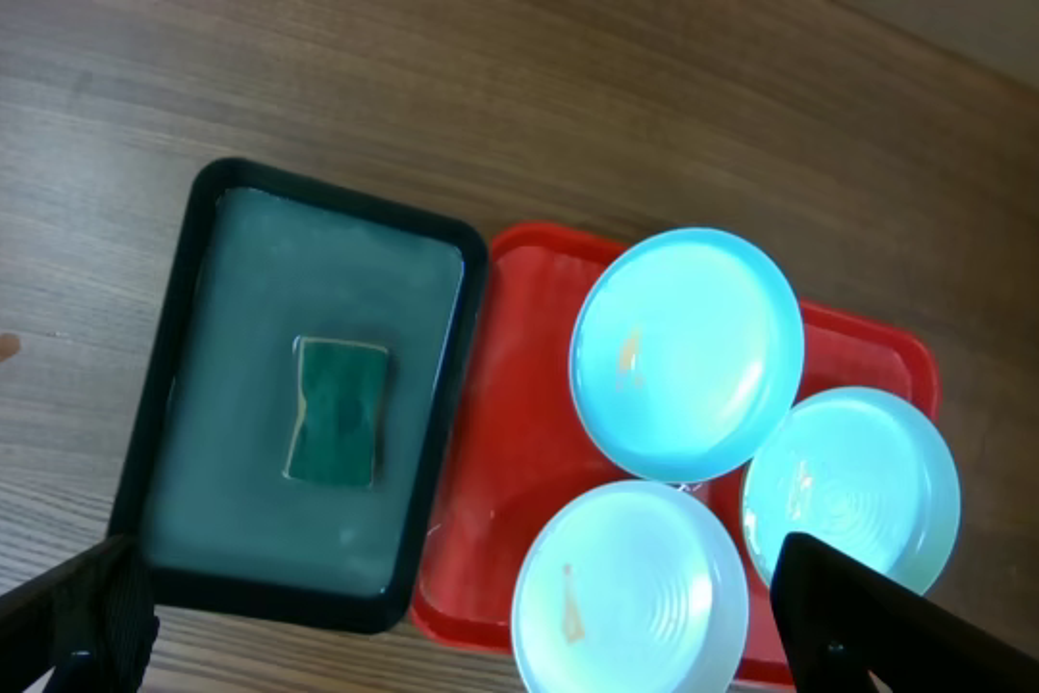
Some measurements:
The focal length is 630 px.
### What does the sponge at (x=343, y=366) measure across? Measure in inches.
Approx. 1.9 inches.

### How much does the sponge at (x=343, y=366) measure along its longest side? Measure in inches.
Approx. 3.5 inches.

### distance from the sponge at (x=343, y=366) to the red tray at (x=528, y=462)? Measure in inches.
Approx. 6.0 inches.

